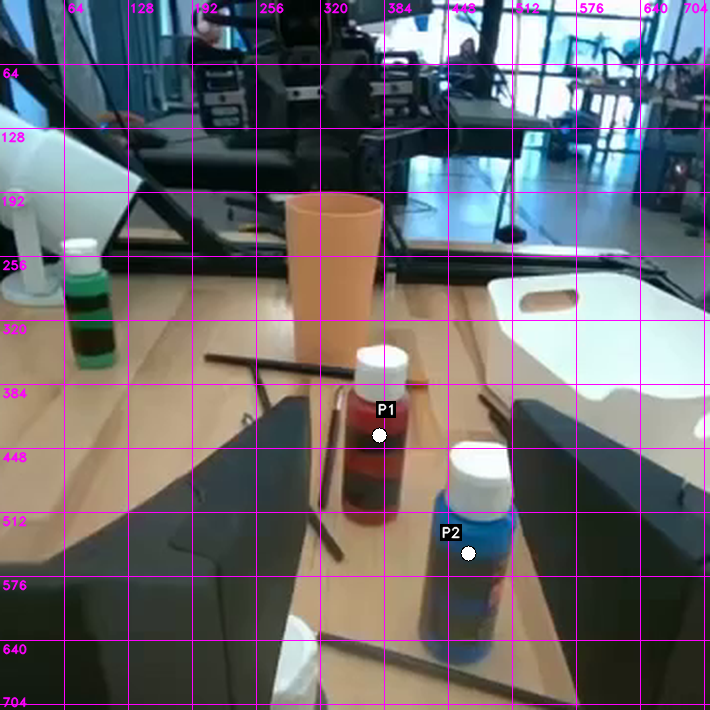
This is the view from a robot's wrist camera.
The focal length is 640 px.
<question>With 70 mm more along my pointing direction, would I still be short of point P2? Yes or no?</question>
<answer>Yes</answer>
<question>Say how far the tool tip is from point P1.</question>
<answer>224 mm</answer>
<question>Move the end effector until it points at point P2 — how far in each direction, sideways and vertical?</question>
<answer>Right by 31 mm, down by 103 mm</answer>
